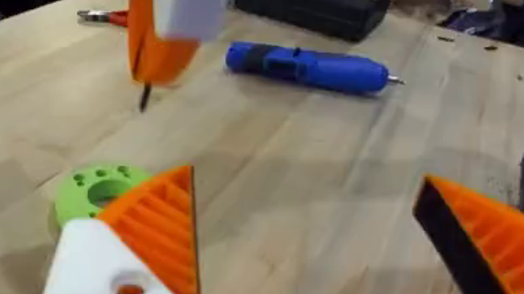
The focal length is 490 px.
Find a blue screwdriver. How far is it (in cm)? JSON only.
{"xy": [345, 73], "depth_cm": 60.7}
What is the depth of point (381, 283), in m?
0.378
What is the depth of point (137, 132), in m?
0.518
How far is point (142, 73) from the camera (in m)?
0.295
